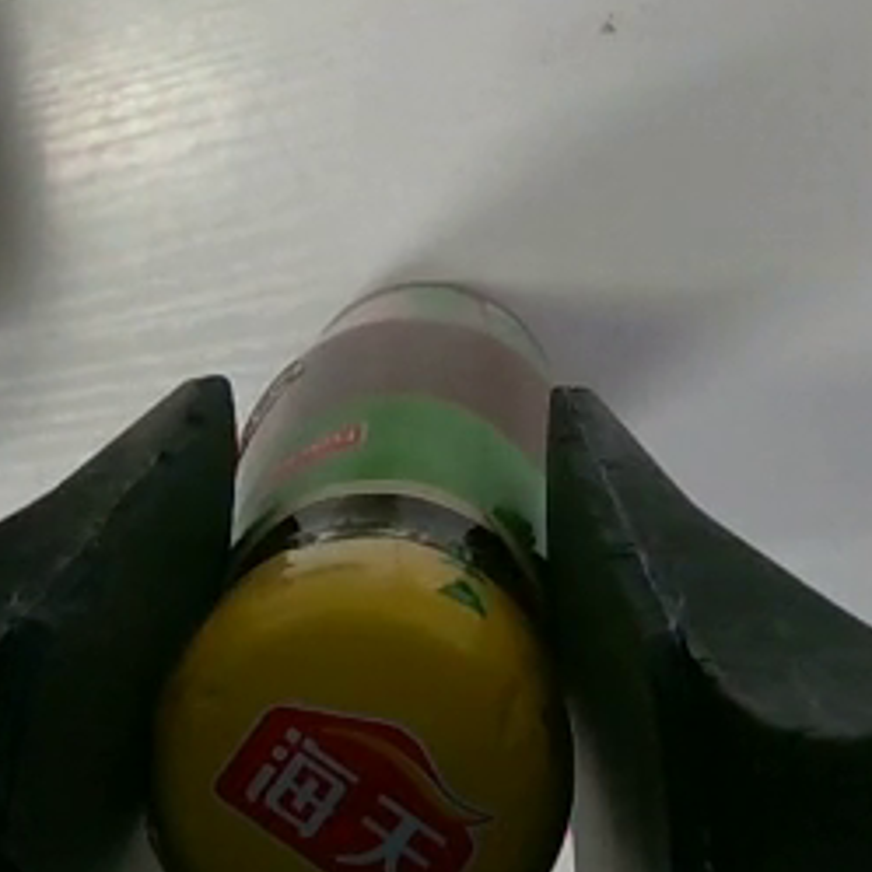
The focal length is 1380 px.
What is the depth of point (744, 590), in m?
0.090
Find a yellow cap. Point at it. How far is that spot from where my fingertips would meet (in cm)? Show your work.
Where the fingertips would meet: pixel (388, 419), depth ≈ 14.9 cm
Yellow cap: pixel (358, 744), depth ≈ 10.3 cm
Ahead = object depth − fingertip depth = 10.3 − 14.9 = -4.6 cm
Right of the fingertips ≈ -0.1 cm
Down from the fingertips ≈ 1.9 cm
Total distance = √(ahead² + right² + down²) = √((-4.6)² + (-0.1)² + 1.9²) = 5.0 cm
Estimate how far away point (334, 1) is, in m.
0.289
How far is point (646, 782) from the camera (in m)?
0.076
